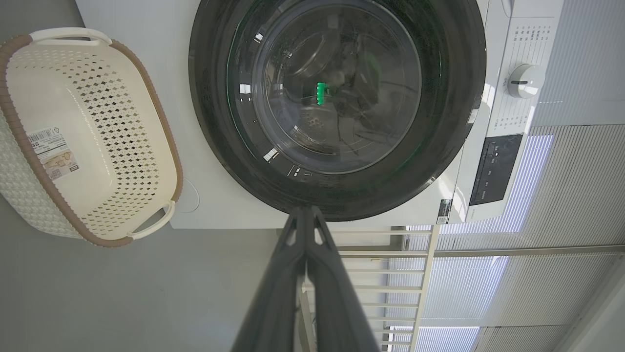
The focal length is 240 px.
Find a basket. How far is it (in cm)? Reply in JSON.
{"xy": [92, 171], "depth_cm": 41.3}
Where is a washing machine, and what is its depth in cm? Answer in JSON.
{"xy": [350, 104], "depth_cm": 43.5}
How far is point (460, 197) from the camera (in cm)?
44.4
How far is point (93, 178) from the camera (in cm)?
41.4
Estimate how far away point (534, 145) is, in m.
1.17
